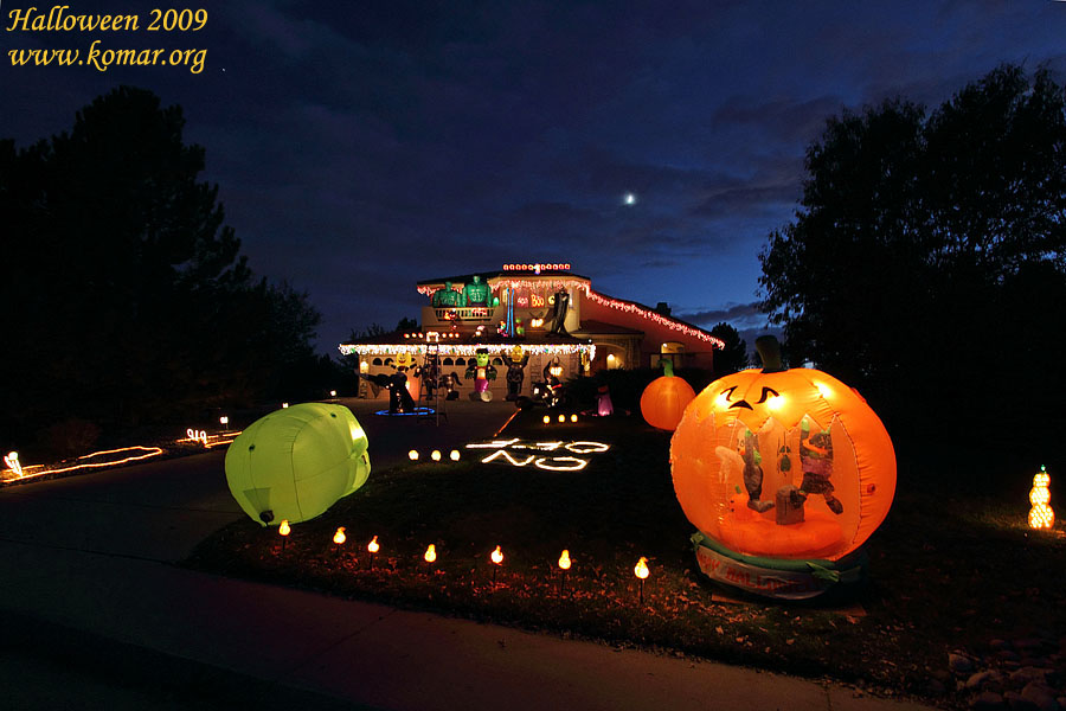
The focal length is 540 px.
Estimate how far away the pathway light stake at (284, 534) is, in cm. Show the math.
Endpoints: (282, 520), (285, 550)
Actual span ≈ 31.6 cm
Span in pixels = √((285 − 282)² + (550 − 520)²) = 30 px
Distance from the camera = focal length × actual span ÷ span in pixels = 540 × 31.6 ÷ 30 = 568.8 cm
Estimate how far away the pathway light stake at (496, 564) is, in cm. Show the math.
Endpoints: (496, 545), (496, 585)
Actual span ≈ 35.4 cm
Span in pixels = 585 − 545 = 40 px
Distance from the camera = focal length × actual span ÷ span in pixels = 540 × 35.4 ÷ 40 = 477.9 cm
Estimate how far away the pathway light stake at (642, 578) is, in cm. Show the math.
Endpoints: (641, 556), (641, 602)
Actual span ≈ 37.4 cm
Span in pixels = 602 − 556 = 46 px
Distance from the camera = focal length × actual span ÷ span in pixels = 540 × 37.4 ÷ 46 = 439.0 cm
